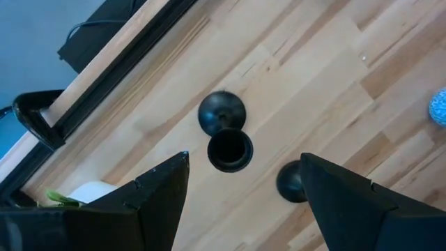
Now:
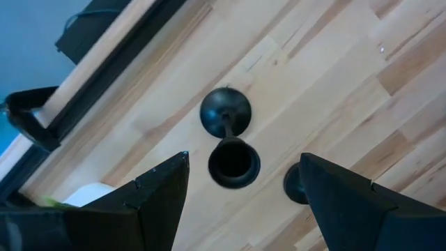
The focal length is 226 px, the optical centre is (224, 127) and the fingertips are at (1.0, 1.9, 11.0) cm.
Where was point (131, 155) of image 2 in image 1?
[132, 155]
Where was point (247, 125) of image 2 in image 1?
[242, 125]
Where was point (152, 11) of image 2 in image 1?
[154, 23]
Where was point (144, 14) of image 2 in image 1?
[147, 25]
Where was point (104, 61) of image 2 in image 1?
[109, 65]
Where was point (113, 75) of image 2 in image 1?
[116, 79]
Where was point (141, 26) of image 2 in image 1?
[144, 36]
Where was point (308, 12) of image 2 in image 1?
[297, 23]
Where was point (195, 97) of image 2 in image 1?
[193, 100]
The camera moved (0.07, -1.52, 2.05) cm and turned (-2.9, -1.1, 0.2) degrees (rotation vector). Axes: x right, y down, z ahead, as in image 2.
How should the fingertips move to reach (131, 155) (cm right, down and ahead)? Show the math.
In image 1: (132, 155)
Lens distortion: small, but the parallax is too slight for a reliable depth
Depth ≈ 31.8 cm
Right of the camera = (x - centre x) · depth / focal length = (131 - 224) · 31.8 / 226 = -13.1 cm
Down from the camera = (y - centre y) · depth / focal length = (155 - 127) · 31.8 / 226 = 3.9 cm
Offset = (right, down, depth) - fingertips = (-13.1, 3.9, 31.8) - (1.0, 1.9, 11.0) = (-14.1, 2.0, 20.8) cm
If I closed now, would that point be between the fingertips? no
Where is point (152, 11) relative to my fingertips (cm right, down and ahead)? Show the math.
In image 1: (154, 23)
Lens distortion: small
Without the rotation = (154, 23) rotated by (2.9, 1.1, -0.2) degrees = (157, 10)
Disparity in x = 157 - 152 = 5 px, too small to triangulate
Depth ≈ 26.1 cm
Right of the camera = (x - centre x) · depth / focal length = (152 - 224) · 26.1 / 226 = -8.3 cm
Down from the camera = (y - centre y) · depth / focal length = (11 - 127) · 26.1 / 226 = -13.4 cm
Offset = (right, down, depth) - fingertips = (-8.3, -13.4, 26.1) - (1.0, 1.9, 11.0) = (-9.3, -15.3, 15.1) cm
If I closed now, would that point be between the fingertips? no
